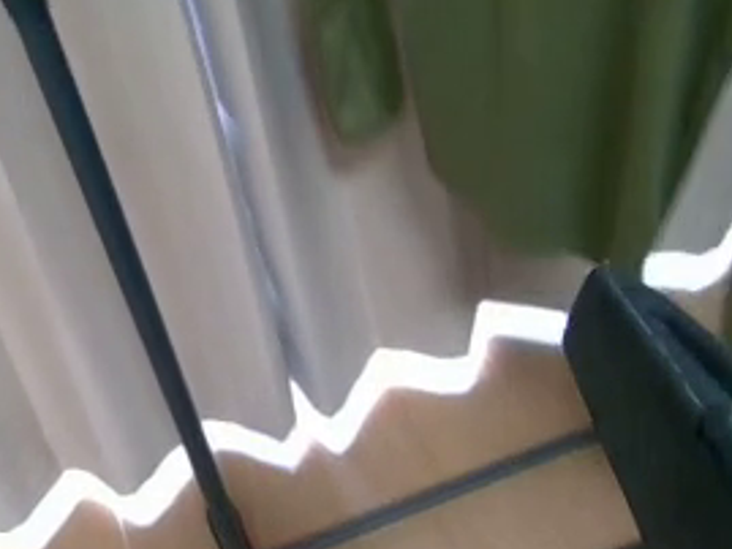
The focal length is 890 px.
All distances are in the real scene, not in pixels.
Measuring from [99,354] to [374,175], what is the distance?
342 mm

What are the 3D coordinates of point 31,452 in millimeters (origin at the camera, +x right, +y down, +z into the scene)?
(-382, 203, 959)

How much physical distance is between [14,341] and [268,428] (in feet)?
1.09

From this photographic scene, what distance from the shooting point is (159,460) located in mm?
1038

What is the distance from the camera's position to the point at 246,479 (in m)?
1.10

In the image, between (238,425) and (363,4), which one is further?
(238,425)

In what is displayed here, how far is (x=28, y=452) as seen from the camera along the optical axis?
0.96m

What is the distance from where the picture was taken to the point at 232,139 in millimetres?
829

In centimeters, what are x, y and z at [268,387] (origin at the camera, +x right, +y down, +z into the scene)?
(-11.3, 12.8, 101.0)

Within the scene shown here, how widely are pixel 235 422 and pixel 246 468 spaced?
0.10m

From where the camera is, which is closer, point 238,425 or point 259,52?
point 259,52

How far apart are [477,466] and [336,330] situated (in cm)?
24.5

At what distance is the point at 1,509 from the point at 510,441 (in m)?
0.62

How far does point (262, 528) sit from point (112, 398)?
25.2cm

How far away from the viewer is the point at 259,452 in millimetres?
1078

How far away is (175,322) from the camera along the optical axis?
0.93 m

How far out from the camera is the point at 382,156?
91.2 centimetres

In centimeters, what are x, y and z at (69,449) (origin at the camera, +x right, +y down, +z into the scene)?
(-34.3, 20.3, 98.0)

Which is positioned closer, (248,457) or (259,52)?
(259,52)

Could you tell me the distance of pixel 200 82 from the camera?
76.9 centimetres

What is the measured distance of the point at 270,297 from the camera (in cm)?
95.3
